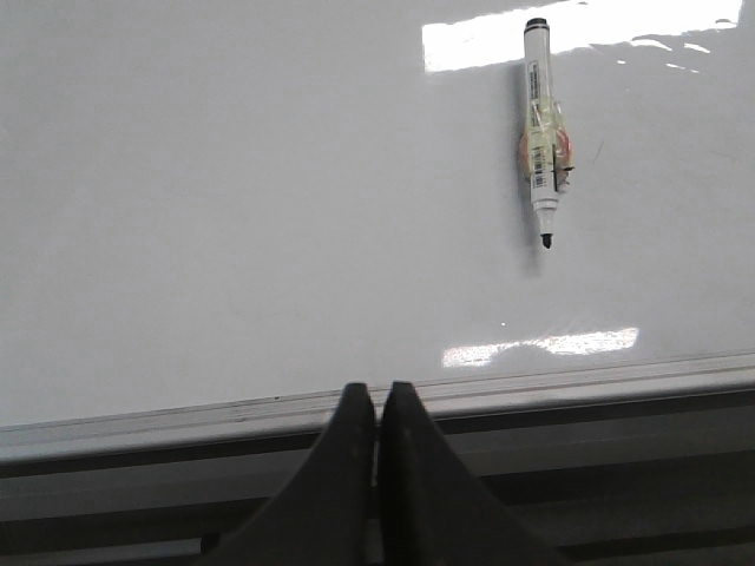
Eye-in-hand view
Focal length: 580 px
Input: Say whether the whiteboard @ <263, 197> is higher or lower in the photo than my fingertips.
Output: The whiteboard @ <263, 197> is higher in the photo.
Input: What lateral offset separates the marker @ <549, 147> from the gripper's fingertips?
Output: Should be 10.0 cm right.
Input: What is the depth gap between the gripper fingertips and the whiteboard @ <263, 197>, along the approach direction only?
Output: Still 25.0 cm.
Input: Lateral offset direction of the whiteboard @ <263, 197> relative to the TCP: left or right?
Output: Left, judging by the image.
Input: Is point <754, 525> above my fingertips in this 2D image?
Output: No.
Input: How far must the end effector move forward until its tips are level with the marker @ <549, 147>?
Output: 23.1 cm ahead.
